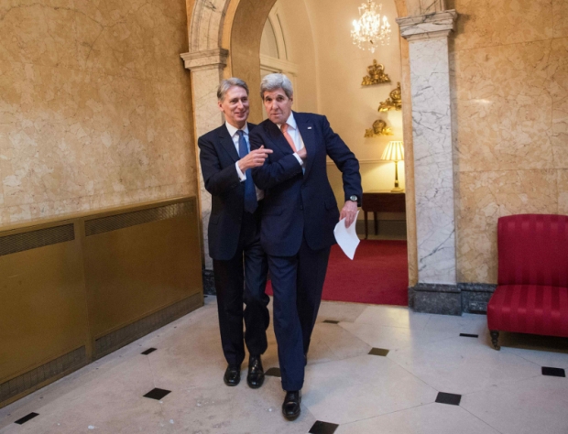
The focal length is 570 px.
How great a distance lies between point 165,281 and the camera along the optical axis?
4617 millimetres

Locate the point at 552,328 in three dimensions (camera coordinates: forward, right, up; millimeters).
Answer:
(3480, 1637, -678)

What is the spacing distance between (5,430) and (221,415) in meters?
1.11

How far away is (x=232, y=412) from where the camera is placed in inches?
118

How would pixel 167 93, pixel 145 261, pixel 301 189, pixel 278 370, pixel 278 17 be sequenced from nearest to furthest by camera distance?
pixel 301 189
pixel 278 370
pixel 145 261
pixel 167 93
pixel 278 17

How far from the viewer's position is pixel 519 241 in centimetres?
415

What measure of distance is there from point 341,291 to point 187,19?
2978 mm

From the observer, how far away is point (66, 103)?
4.01 m

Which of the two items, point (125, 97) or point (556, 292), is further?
point (125, 97)

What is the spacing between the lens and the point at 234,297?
3.37 m

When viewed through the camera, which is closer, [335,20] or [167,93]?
[167,93]

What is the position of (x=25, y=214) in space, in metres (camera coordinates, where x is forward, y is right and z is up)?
(3.67, -1.66, 0.01)

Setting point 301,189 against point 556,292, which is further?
point 556,292

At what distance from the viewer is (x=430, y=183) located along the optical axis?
4.47m

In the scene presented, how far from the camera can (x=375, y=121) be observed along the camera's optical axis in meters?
8.98

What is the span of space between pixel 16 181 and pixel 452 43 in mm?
3294

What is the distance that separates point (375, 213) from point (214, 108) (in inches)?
161

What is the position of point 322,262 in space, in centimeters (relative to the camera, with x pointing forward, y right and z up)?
(314, 21, -25)

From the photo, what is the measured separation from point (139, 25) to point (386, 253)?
415 cm

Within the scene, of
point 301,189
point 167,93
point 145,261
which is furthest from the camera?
point 167,93

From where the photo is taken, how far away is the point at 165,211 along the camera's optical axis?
4625 mm

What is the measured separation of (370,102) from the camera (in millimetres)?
9070

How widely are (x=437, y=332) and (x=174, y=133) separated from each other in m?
2.90
